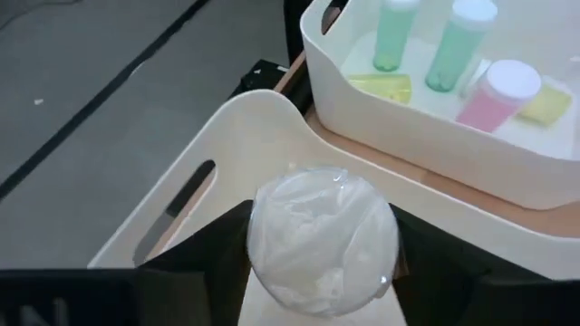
camera frame (x right, y down, z forward): where is the small pale-blue white-capped bottle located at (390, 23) relative to the fingertip point, in centimetres? (6.2, -12.4, 10.6)
